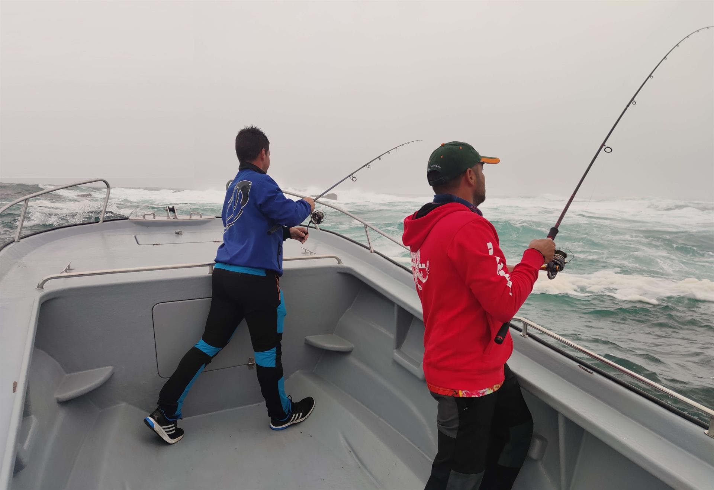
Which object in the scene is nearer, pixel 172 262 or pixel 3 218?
pixel 172 262

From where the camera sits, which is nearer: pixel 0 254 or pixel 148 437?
pixel 148 437

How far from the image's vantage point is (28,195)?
2.11 meters

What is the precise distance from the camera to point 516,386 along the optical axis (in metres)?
1.11

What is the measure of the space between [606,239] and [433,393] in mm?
17690

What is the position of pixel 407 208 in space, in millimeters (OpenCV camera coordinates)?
(2441, -1792, 18156)

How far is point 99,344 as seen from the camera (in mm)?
1651

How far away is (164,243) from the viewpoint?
8.80ft

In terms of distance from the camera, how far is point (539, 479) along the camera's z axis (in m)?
1.17

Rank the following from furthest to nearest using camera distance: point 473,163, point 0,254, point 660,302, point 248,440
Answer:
point 660,302, point 0,254, point 248,440, point 473,163

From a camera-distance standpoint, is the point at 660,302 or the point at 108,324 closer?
the point at 108,324

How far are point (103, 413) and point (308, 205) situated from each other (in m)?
1.33

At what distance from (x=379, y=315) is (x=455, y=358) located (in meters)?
1.07

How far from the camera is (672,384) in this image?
5090 millimetres

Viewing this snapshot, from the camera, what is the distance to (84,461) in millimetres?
1440

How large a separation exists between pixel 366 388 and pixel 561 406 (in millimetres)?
1098

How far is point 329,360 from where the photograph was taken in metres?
2.17

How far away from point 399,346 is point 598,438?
37.0 inches

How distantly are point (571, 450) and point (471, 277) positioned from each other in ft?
2.25

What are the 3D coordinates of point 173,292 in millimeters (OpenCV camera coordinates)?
(-848, 219, 1729)

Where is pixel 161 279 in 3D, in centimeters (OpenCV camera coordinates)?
(-88, 16, 170)

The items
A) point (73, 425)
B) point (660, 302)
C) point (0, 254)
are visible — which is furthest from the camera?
point (660, 302)

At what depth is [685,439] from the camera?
0.88m
